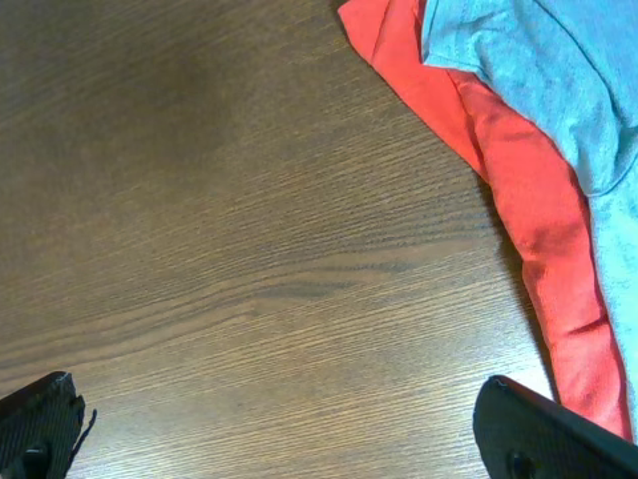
Q1. How far back from the lens is point (158, 386)? A rough figure will do.
A1. 284 mm

Q2. Tell me how far it is between point (158, 386) and point (214, 306). A rough figure will do.
A2. 71 mm

Q3. Tell me the distance from the camera to point (209, 115). A rough figure will do.
A3. 266 mm

